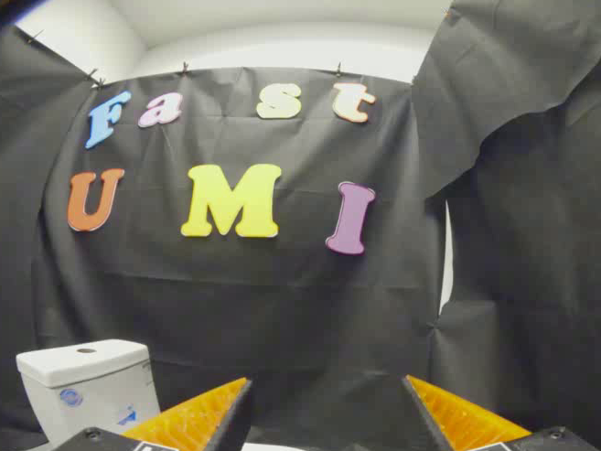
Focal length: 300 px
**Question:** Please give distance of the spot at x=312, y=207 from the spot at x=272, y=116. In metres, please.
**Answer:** That's roughly 0.513 metres.

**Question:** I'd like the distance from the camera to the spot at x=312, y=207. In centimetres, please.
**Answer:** 113.8 centimetres or so.

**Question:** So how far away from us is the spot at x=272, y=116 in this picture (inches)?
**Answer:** Estimated at 48.0 inches.

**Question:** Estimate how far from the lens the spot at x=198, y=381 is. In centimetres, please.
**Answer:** About 101.7 centimetres from the camera.

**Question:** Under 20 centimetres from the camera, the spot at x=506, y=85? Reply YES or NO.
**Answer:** NO

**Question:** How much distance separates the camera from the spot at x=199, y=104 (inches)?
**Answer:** The camera is 48.2 inches from the spot at x=199, y=104.

